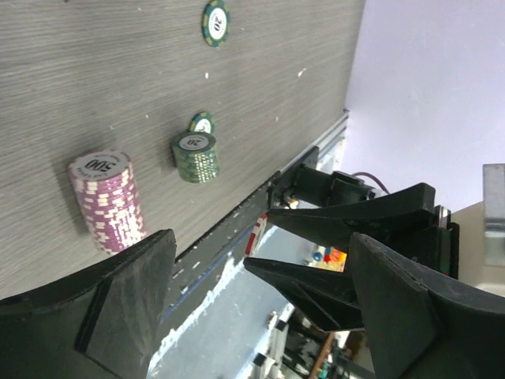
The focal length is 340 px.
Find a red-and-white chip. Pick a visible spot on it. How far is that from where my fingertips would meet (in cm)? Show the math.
Where the fingertips would meet: pixel (259, 232), depth ≈ 14.9 cm
Red-and-white chip: pixel (260, 224), depth ≈ 25.5 cm
Ahead = object depth - fingertip depth = 25.5 - 14.9 = 10.6 cm
Right of the fingertips ≈ -0.1 cm
Down from the fingertips ≈ 0.7 cm
Straight-line distance = √(ahead² + right² + down²) = √(10.6² + (-0.1)² + 0.7²) = 10.6 cm
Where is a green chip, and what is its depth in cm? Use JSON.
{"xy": [211, 35], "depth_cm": 31.1}
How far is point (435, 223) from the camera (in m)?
0.21
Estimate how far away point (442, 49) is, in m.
0.68
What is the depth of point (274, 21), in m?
0.40
